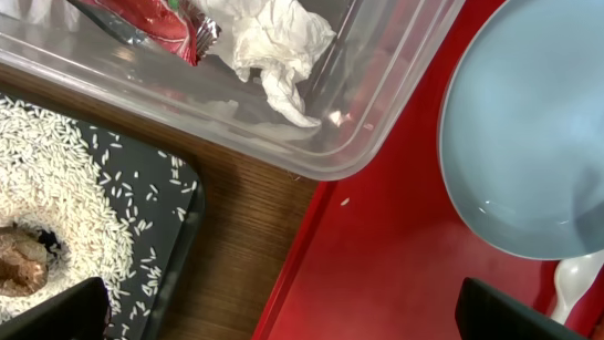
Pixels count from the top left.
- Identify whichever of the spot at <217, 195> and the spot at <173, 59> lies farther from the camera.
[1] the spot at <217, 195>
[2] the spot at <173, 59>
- [1]
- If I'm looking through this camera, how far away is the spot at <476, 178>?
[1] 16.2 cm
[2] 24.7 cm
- [2]
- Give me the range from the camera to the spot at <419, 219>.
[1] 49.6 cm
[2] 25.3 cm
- [2]
